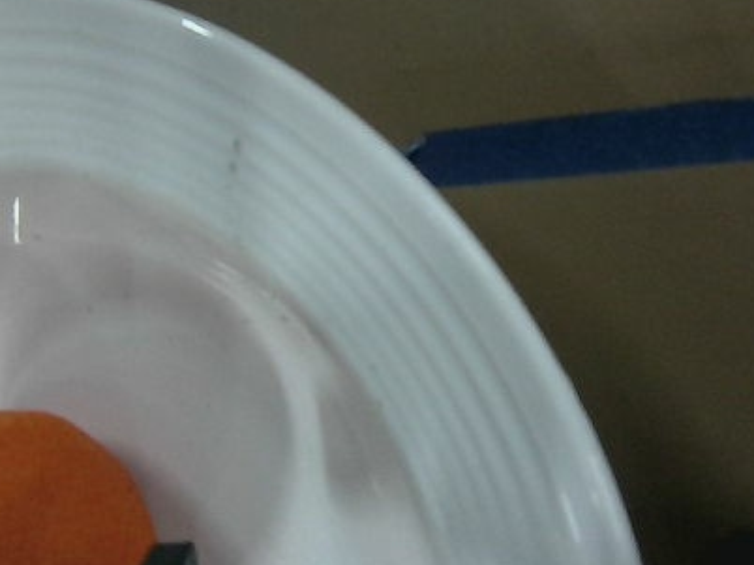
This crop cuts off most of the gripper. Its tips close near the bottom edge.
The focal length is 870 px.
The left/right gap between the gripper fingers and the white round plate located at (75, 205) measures 6.9 cm left.
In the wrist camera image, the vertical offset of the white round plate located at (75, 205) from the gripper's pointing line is 6.4 cm up.
